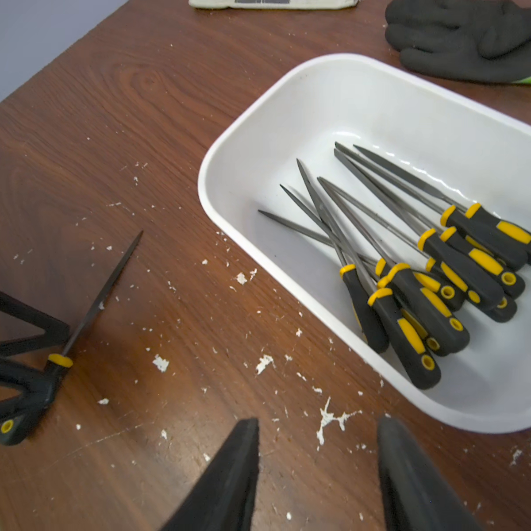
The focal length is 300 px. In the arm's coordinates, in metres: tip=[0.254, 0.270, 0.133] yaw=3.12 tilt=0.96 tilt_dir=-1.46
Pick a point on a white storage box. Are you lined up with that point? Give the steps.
White storage box: at (346, 98)
Spot straight below the gripper: (335, 435)
Offset right in the image ≈ 0.024 m
Offset up in the image ≈ 0.234 m
Image right, in the arm's axes = (cos(yaw), sin(yaw)) = (cos(3.12), sin(3.12)) = (-1.000, 0.022)
Image up, in the arm's axes = (-sin(yaw), cos(yaw)) = (-0.022, -1.000)
Move = offset right × image right + offset up × image up = 0.024 × (-1.000, 0.022) + 0.234 × (-0.022, -1.000) = (-0.029, -0.233) m
New position = tip + move = (0.254, 0.270) + (-0.029, -0.233) = (0.225, 0.037) m
Distance to move = √((-0.029)² + (-0.233)²) = 0.235 m
Lined up (within 0.02 m)? 0.235 ≥ 0.02, so no
